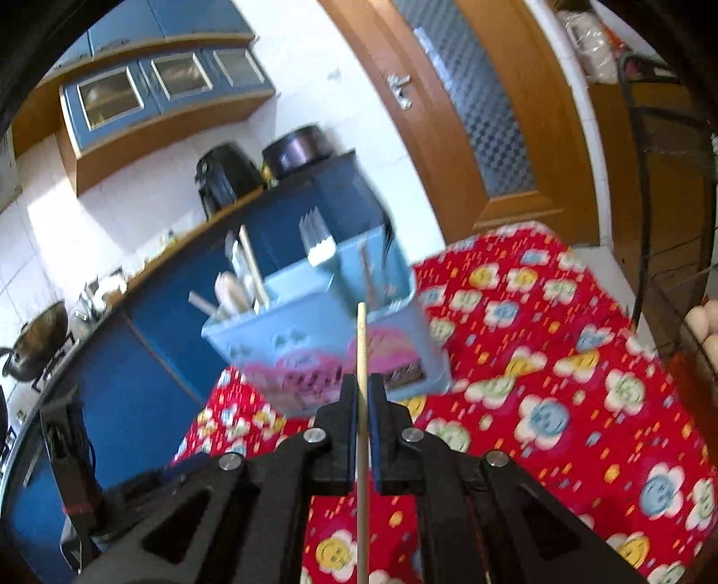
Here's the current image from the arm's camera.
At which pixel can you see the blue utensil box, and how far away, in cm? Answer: (315, 333), 19.7 cm
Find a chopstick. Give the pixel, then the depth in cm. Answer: (362, 381), 12.0 cm
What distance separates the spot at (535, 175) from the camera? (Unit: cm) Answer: I'd estimate 95.4 cm.
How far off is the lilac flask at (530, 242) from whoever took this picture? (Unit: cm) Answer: I don't see a lilac flask.
